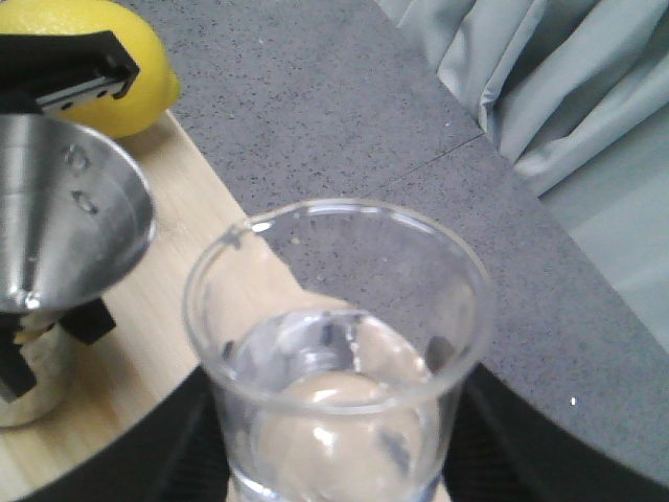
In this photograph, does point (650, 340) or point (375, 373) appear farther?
point (650, 340)

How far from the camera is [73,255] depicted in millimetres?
127

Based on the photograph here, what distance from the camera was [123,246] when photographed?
0.120 metres

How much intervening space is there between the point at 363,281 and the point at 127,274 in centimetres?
5.0

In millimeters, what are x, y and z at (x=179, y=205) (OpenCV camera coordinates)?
(-85, -18, 272)

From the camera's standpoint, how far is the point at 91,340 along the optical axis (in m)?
0.165

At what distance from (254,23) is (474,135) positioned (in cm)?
23.5

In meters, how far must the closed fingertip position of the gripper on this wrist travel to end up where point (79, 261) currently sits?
0.070

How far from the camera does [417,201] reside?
16.24 inches

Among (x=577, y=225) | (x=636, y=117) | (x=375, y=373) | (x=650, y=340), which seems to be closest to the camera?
(x=375, y=373)

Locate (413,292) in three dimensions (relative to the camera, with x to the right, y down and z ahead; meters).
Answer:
(0.015, 0.010, 0.102)

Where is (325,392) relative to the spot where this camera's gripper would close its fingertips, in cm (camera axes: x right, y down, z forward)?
(-0.4, 0.3, 0.1)

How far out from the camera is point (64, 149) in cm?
12.1

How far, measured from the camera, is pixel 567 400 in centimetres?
38.1

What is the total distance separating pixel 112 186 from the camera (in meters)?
0.123

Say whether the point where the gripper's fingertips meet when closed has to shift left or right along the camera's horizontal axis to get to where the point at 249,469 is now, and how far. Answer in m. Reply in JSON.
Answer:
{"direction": "left", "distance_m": 0.019}

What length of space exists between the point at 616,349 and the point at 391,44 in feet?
1.166

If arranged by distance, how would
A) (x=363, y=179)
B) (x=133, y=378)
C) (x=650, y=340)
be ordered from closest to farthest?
(x=133, y=378), (x=363, y=179), (x=650, y=340)

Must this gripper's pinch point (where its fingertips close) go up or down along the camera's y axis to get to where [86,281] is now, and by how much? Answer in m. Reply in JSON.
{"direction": "up", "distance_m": 0.022}

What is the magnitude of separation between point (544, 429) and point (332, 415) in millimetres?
37

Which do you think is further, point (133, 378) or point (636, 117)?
point (636, 117)

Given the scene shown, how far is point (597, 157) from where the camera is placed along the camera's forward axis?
48.9cm

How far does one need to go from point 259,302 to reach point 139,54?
16.8 centimetres

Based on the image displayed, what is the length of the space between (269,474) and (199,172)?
21.6 centimetres

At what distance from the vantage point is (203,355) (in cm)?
10.8

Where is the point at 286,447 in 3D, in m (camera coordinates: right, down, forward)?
(-0.010, 0.041, 0.101)

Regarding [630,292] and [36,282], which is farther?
[630,292]
